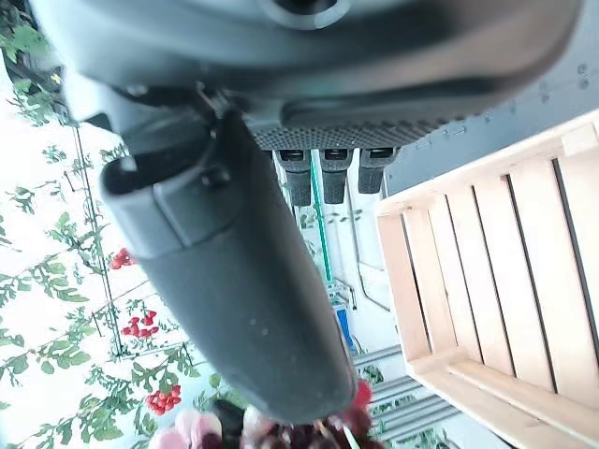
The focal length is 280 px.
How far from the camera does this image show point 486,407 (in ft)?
1.280

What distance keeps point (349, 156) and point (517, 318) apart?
431mm

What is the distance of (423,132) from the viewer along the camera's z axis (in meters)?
0.069

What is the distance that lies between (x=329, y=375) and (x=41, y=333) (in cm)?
121.3

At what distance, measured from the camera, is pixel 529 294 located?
1.268ft

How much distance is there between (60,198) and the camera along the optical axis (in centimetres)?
95.2

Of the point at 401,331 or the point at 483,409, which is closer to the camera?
the point at 483,409

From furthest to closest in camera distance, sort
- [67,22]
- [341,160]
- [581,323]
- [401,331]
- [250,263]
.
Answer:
1. [401,331]
2. [581,323]
3. [341,160]
4. [250,263]
5. [67,22]

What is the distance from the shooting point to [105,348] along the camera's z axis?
96.1cm

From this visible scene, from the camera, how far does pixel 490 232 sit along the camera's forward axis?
1.395 ft

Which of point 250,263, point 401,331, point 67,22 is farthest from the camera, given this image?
point 401,331

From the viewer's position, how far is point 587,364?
1.092 feet

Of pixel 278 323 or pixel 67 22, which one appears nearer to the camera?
pixel 67 22

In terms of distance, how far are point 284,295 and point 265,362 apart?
20mm

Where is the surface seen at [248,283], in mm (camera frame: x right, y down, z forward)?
(-11, 11, 61)

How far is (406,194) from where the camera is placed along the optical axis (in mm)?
454

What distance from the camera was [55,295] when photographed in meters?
0.930

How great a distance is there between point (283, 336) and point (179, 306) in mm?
25

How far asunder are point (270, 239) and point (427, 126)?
0.043 meters

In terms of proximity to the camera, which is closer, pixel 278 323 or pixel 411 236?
pixel 278 323

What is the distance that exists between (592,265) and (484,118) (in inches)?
9.35

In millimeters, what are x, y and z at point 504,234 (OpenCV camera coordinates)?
(297, 3, 404)

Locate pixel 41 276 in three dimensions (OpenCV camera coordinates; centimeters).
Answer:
(-83.6, 14.4, 92.1)
